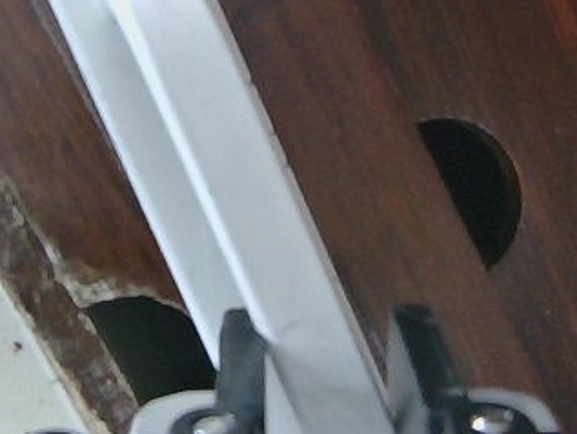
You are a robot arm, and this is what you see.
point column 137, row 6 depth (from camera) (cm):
15
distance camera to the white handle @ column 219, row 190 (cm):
15
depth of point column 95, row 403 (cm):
19
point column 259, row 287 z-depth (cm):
15
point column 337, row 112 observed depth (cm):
19
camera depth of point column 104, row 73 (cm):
16
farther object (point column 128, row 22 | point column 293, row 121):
point column 293, row 121
